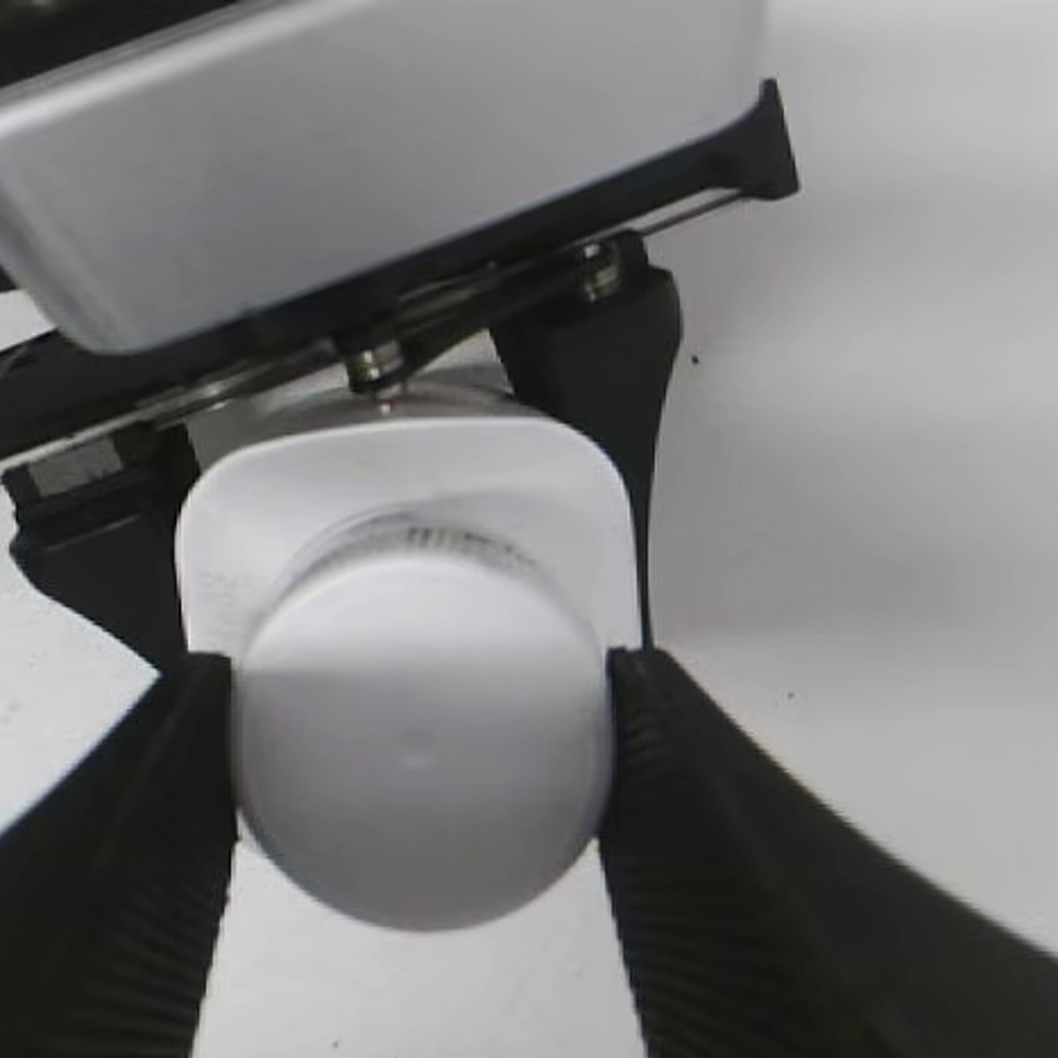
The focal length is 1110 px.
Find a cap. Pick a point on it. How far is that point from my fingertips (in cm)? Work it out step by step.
Where the fingertips would meet: pixel (422, 734), depth ≈ 12.1 cm
Cap: pixel (411, 760), depth ≈ 10.9 cm
Ahead = object depth − fingertip depth = 10.9 − 12.1 = -1.2 cm
Right of the fingertips ≈ -0.1 cm
Down from the fingertips ≈ 0.0 cm
Straight-line distance = √(ahead² + right² + down²) = √((-1.2)² + (-0.1)² + 0.0²) = 1.2 cm
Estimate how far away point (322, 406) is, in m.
0.149
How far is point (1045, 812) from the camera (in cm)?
24.2
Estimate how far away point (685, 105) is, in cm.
9.1
